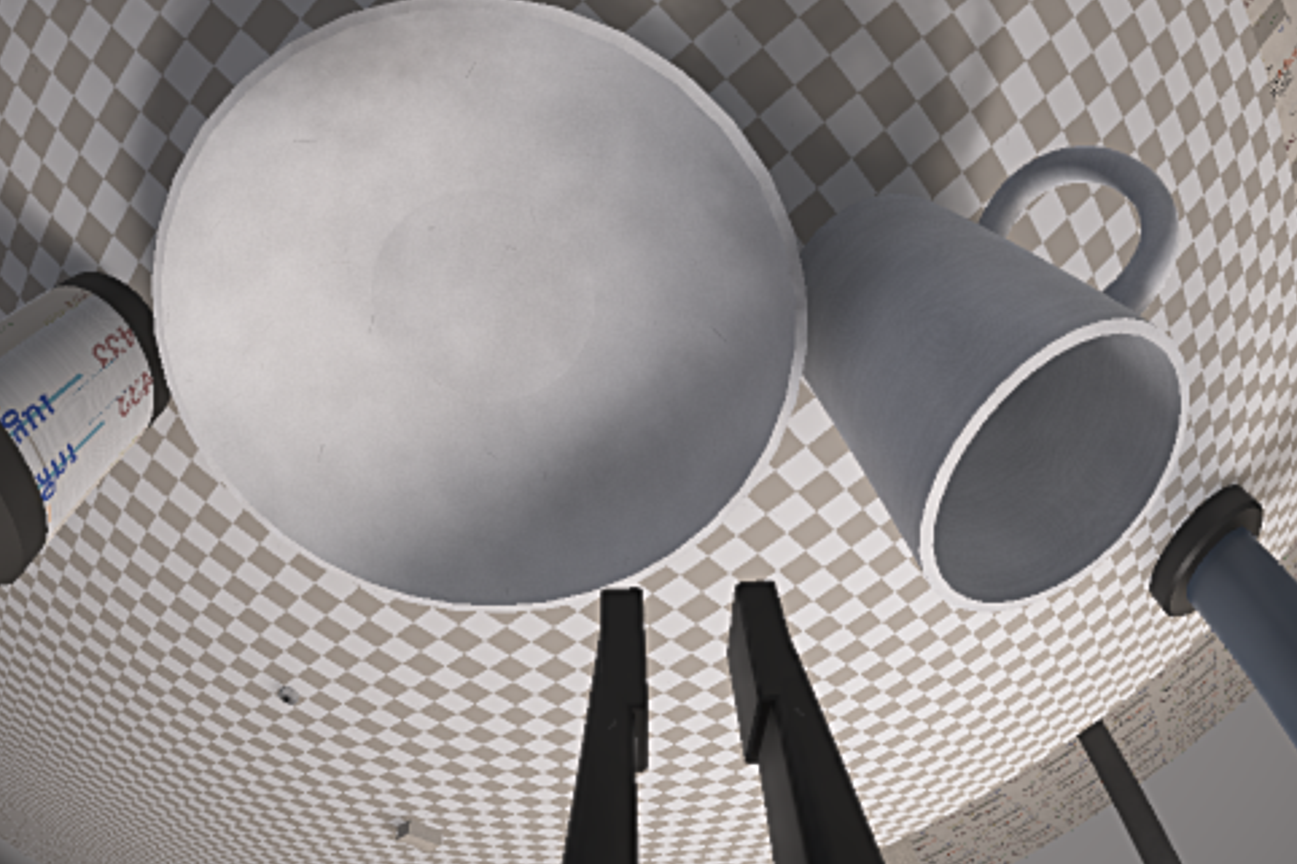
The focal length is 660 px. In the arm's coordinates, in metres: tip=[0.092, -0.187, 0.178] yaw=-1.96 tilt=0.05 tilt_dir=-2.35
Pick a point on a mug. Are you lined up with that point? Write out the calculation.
Mug: at (961, 343)
Going straight down, the gripper lands at: (631, 322)
Gap right in the picture: about 0.058 m
Gap up in the picture: about 0.026 m, after correcting for the viewing angle (in raw pixels, the point is below the landing spot)
Picture right, in the arm's axes = (cos(yaw), sin(yaw)) = (cos(-1.96), sin(-1.96)) = (-0.379, -0.925)
Picture up, in the arm's axes = (-sin(yaw), cos(yaw)) = (0.925, -0.379)
Move = gap right * picture right + gap up * picture up = 0.058 * (-0.379, -0.925) + 0.026 * (0.925, -0.379) = (0.002, -0.064) m
Goal = tip + move = (0.092, -0.187) + (0.002, -0.064) = (0.094, -0.251) m
Distance to move = sqrt(0.002^2 + (-0.064)^2) = 0.064 m
Lined up (within 0.02 m)? 0.064 >= 0.02, so no
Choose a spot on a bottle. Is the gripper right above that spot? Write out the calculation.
Bottle: at (4, 445)
Going straight down, the gripper lands at: (631, 322)
Gap right in the picture: about -0.163 m
Gap up in the picture: about 0.011 m, after correcting for the viewing angle (in raw pixels, the point is below the landing spot)
Picture right, in the arm's axes = (cos(yaw), sin(yaw)) = (cos(-1.96), sin(-1.96)) = (-0.379, -0.925)
Picture up, in the arm's axes = (-sin(yaw), cos(yaw)) = (0.925, -0.379)
Move = gap right * picture right + gap up * picture up = -0.163 * (-0.379, -0.925) + 0.011 * (0.925, -0.379) = (0.072, 0.147) m
Goal = tip + move = (0.092, -0.187) + (0.072, 0.147) = (0.164, -0.040) m
Distance to move = sqrt(0.072^2 + 0.147^2) = 0.164 m
Lined up (within 0.02 m)? 0.164 >= 0.02, so no
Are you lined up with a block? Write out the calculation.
Block: at (418, 835)
Going straight down, the gripper lands at: (631, 322)
Gap right in the picture: about -0.142 m
Gap up in the picture: about -0.346 m
Picture right, in the arm's axes = (cos(yaw), sin(yaw)) = (cos(-1.96), sin(-1.96)) = (-0.379, -0.925)
Picture up, in the arm's axes = (-sin(yaw), cos(yaw)) = (0.925, -0.379)
Move = gap right * picture right + gap up * picture up = -0.142 * (-0.379, -0.925) + (-0.346) * (0.925, -0.379) = (-0.266, 0.262) m
Goal = tip + move = (0.092, -0.187) + (-0.266, 0.262) = (-0.174, 0.075) m
Distance to move = sqrt((-0.266)^2 + 0.262^2) = 0.373 m
Lined up (within 0.02 m)? 0.373 >= 0.02, so no
